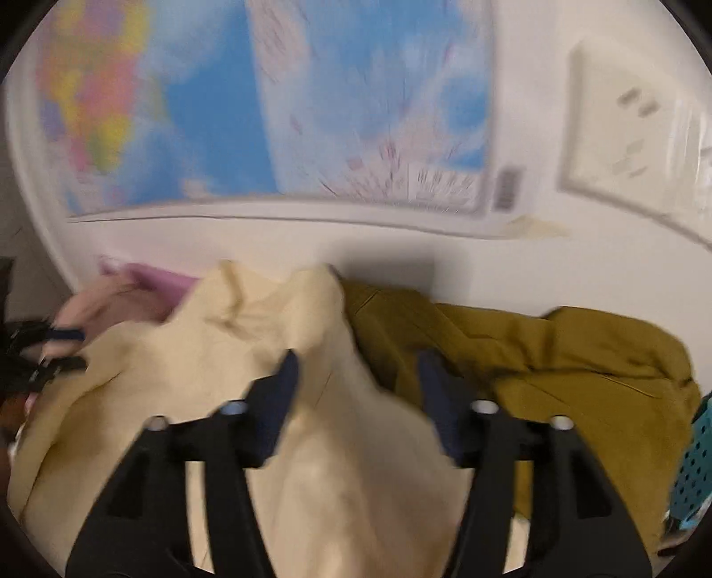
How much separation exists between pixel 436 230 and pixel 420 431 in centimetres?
12.3

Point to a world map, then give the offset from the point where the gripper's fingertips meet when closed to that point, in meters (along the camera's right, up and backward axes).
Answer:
[312, 111], offset (-0.027, 0.143, -0.008)

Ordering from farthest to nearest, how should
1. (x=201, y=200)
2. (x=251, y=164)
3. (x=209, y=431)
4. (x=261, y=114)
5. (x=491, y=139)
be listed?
1. (x=201, y=200)
2. (x=251, y=164)
3. (x=261, y=114)
4. (x=491, y=139)
5. (x=209, y=431)

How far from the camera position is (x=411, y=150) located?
0.454 ft

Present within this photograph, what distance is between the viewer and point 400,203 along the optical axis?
16.3cm

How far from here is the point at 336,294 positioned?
0.654 ft

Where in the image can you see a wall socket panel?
(623,134)

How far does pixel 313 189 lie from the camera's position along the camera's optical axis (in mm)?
174

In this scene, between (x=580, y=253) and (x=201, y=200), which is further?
(x=201, y=200)

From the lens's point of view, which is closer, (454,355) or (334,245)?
(454,355)

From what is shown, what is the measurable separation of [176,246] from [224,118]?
0.178m

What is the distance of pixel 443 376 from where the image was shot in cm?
9.3

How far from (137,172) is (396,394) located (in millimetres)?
325

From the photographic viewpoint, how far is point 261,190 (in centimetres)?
18.6

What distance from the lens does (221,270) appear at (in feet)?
0.843

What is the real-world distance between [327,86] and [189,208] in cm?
17.6

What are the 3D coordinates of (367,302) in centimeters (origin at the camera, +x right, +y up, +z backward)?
(0.8, -0.9, -19.7)

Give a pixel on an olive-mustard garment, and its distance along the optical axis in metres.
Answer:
(556, 360), 0.147 metres

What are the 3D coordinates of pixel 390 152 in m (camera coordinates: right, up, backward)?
(0.020, 0.080, -0.143)

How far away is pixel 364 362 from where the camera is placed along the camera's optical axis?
17.4cm

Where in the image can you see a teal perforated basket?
[694, 467]
